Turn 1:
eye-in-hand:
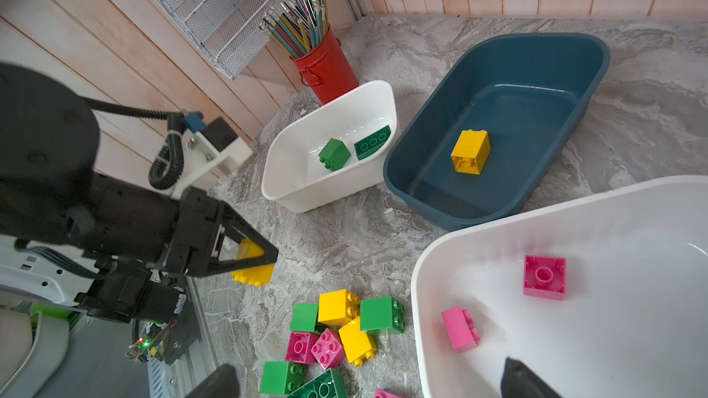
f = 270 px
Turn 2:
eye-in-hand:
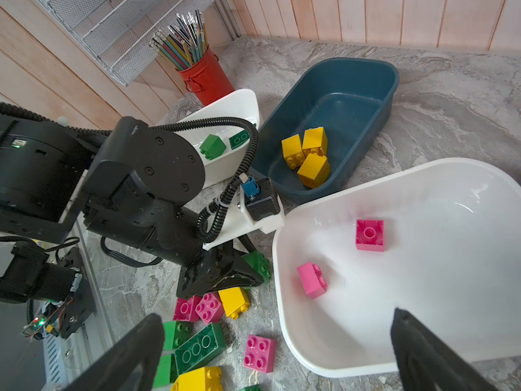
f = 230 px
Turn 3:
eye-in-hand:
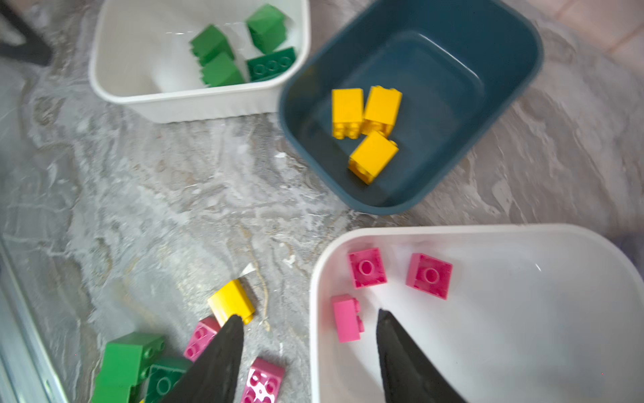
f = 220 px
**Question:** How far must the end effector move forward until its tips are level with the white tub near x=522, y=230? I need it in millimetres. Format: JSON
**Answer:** {"answer_mm": 83}

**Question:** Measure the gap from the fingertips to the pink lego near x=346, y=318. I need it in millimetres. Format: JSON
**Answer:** {"answer_mm": 126}

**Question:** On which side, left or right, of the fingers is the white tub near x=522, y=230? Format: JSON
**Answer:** {"answer": "right"}

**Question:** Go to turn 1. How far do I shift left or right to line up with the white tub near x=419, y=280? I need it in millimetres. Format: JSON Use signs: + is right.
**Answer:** {"right_mm": 52}

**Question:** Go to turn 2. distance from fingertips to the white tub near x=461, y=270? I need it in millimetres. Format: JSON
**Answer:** {"answer_mm": 255}

